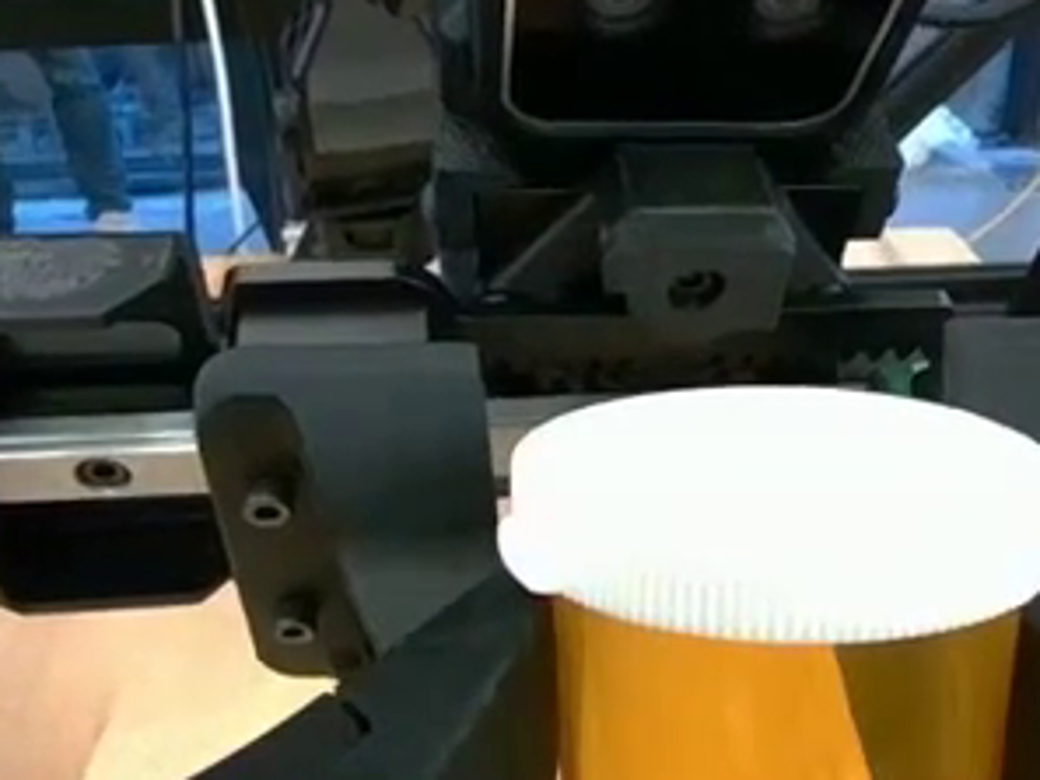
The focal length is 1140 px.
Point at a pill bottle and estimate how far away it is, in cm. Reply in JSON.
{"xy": [779, 540], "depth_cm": 7.9}
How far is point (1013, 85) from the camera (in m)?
3.131
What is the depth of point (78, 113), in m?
2.802
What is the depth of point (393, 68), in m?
0.475
